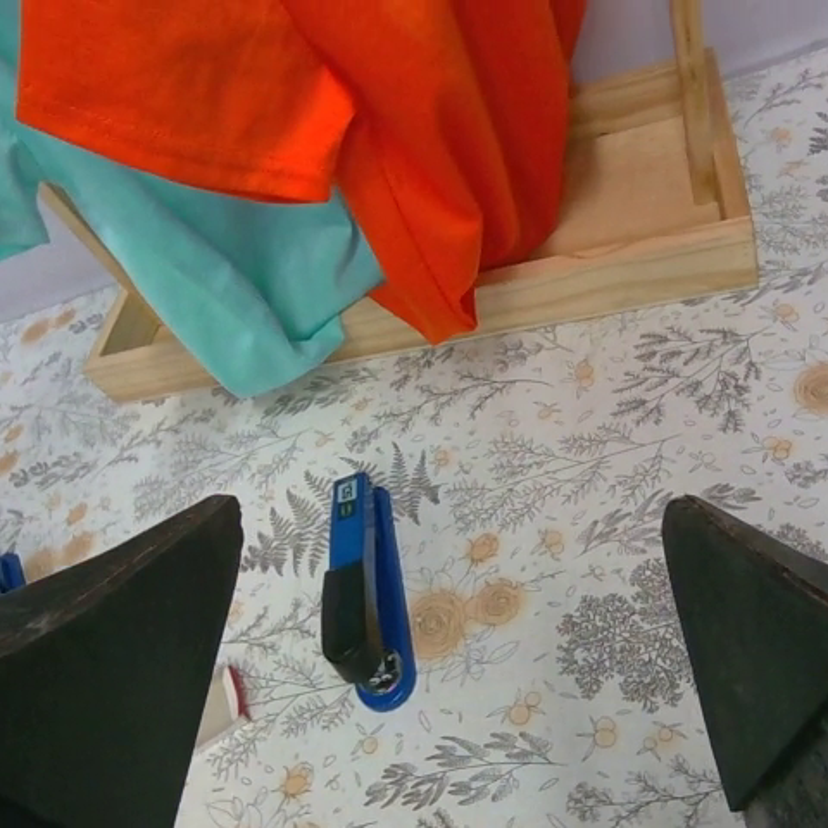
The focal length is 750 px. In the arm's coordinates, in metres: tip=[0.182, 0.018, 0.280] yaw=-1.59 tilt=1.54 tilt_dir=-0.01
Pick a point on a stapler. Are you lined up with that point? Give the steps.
Stapler: at (364, 602)
Going straight down, the gripper lands at: (659, 797)
Error right in the picture ≈ -0.137 m
Error up in the picture ≈ 0.099 m
Picture right, in the arm's axes = (cos(yaw), sin(yaw)) = (cos(-1.59), sin(-1.59)) = (-0.019, -1.000)
Picture up, in the arm's axes = (-sin(yaw), cos(yaw)) = (1.000, -0.019)
Move = error right × picture right + error up × picture up = -0.137 × (-0.019, -1.000) + 0.099 × (1.000, -0.019) = (0.102, 0.135) m
New position = tip + move = (0.182, 0.018) + (0.102, 0.135) = (0.284, 0.153) m
Distance to move = √(0.102² + 0.135²) = 0.169 m
Lined up (within 0.02 m)? 0.169 ≥ 0.02, so no
